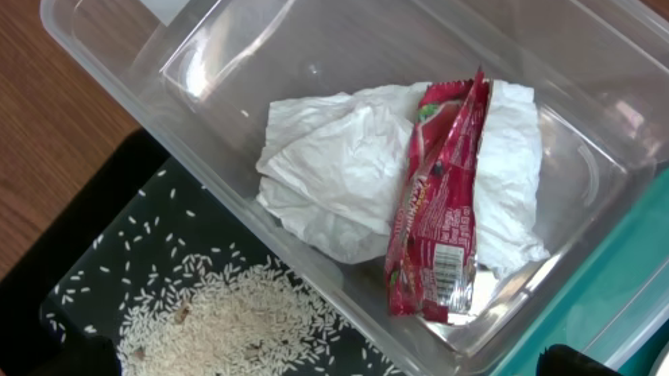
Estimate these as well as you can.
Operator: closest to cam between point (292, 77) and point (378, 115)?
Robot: The nearer one is point (378, 115).
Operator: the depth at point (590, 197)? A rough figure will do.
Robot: Roughly 11 inches from the viewpoint.
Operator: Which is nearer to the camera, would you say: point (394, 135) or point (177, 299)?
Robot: I'd say point (394, 135).
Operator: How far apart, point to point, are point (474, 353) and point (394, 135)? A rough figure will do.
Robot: ~6 inches
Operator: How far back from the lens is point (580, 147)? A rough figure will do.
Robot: I'd estimate 11 inches.
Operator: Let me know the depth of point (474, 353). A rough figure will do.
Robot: Depth: 11 inches.
